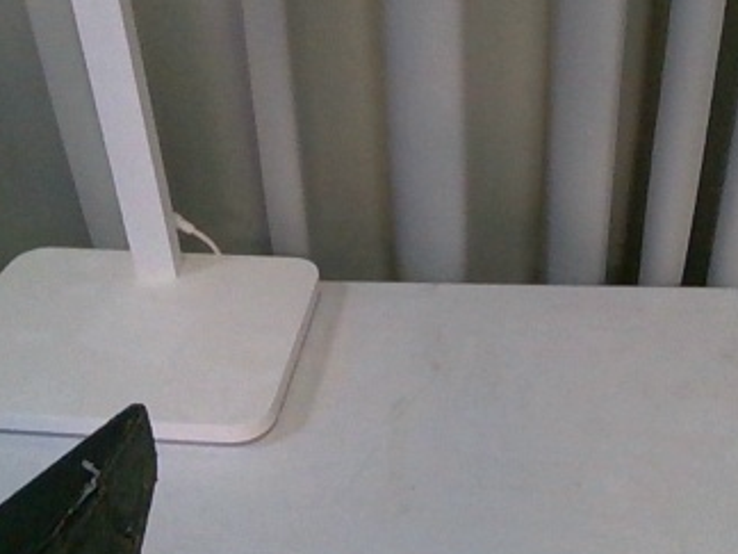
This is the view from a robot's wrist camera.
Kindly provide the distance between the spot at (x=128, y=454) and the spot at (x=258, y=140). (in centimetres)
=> 51.4 centimetres.
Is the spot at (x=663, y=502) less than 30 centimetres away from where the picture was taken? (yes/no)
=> No.
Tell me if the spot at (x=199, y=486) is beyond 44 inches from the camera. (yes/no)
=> No.
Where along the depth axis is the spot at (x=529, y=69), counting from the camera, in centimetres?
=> 56.0 centimetres.
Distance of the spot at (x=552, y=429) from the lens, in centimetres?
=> 47.9 centimetres.
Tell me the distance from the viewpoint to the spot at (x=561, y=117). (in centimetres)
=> 55.8 centimetres.
